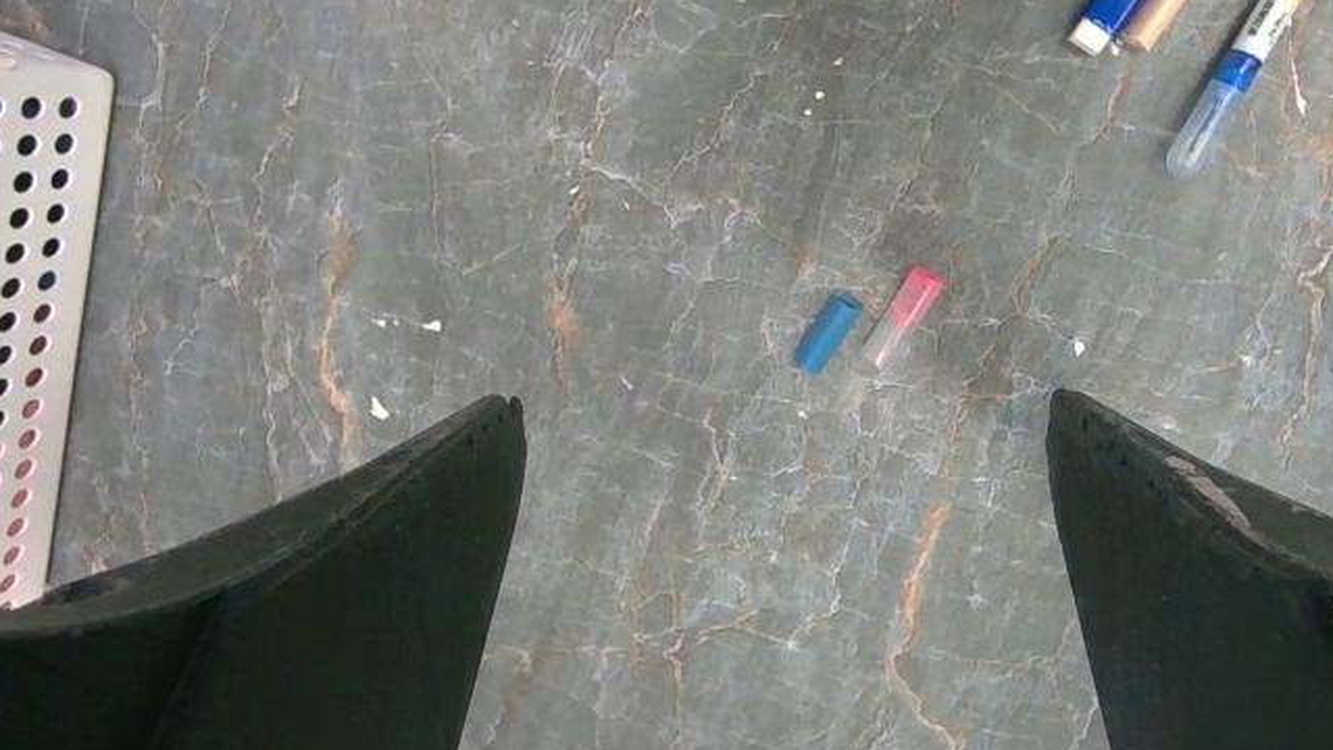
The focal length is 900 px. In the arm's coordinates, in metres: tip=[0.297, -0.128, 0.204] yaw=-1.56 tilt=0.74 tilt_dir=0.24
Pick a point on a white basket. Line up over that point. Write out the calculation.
White basket: at (3, 101)
Going straight down, the gripper lands at: (890, 264)
Offset right in the picture ≈ -0.319 m
Offset up in the picture ≈ 0.061 m
Picture right, in the arm's axes = (cos(yaw), sin(yaw)) = (cos(-1.56), sin(-1.56)) = (0.011, -1.000)
Picture up, in the arm's axes = (-sin(yaw), cos(yaw)) = (1.000, 0.011)
Move = offset right × picture right + offset up × picture up = -0.319 × (0.011, -1.000) + 0.061 × (1.000, 0.011) = (0.057, 0.320) m
Goal = tip + move = (0.297, -0.128) + (0.057, 0.320) = (0.354, 0.192) m
Length of the move = √(0.057² + 0.320²) = 0.325 m
Lined up before the move (within 0.02 m)? 0.325 ≥ 0.02, so no
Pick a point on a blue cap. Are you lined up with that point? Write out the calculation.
Blue cap: at (836, 315)
Going straight down, the gripper lands at: (890, 264)
Offset right in the picture ≈ -0.018 m
Offset up in the picture ≈ -0.018 m
Picture right, in the arm's axes = (cos(yaw), sin(yaw)) = (cos(-1.56), sin(-1.56)) = (0.011, -1.000)
Picture up, in the arm's axes = (-sin(yaw), cos(yaw)) = (1.000, 0.011)
Move = offset right × picture right + offset up × picture up = -0.018 × (0.011, -1.000) + (-0.018) × (1.000, 0.011) = (-0.018, 0.018) m
Goal = tip + move = (0.297, -0.128) + (-0.018, 0.018) = (0.279, -0.110) m
Length of the move = √((-0.018)² + 0.018²) = 0.025 m
Lined up (within 0.02 m)? 0.025 ≥ 0.02, so no
